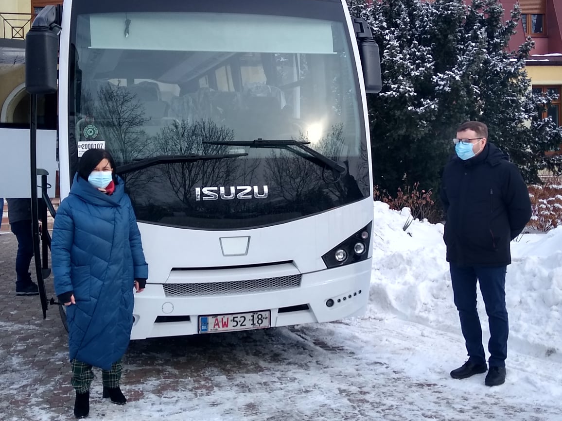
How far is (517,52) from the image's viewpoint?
14979 mm

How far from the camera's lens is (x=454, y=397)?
17.6 ft

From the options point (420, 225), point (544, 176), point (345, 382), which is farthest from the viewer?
point (544, 176)

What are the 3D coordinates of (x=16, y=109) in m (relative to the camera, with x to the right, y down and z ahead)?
(-2.71, -1.04, 8.06)

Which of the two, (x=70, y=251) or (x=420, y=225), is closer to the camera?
(x=70, y=251)

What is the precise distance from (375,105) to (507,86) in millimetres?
2582

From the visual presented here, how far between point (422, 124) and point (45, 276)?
7983 mm

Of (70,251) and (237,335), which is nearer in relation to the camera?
(70,251)

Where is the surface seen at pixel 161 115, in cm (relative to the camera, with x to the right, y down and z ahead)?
(-88, -69, 577)

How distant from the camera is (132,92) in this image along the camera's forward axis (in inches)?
228

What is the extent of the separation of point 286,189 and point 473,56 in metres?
8.77

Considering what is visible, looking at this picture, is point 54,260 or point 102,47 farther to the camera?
point 102,47

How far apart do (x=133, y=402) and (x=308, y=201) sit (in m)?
1.91

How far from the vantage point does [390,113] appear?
1382cm

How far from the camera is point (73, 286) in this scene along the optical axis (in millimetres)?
4962

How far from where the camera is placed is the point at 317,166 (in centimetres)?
607

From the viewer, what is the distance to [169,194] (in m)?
5.68

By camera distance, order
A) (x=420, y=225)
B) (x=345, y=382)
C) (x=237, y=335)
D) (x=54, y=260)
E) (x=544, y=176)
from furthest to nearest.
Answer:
(x=544, y=176) → (x=420, y=225) → (x=237, y=335) → (x=345, y=382) → (x=54, y=260)

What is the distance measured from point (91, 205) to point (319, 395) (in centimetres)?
201

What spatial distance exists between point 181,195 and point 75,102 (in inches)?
40.9

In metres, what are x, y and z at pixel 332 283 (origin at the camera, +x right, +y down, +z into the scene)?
(0.39, 0.56, 6.11)

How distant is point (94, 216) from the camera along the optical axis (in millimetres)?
4989

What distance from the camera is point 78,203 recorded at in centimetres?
499
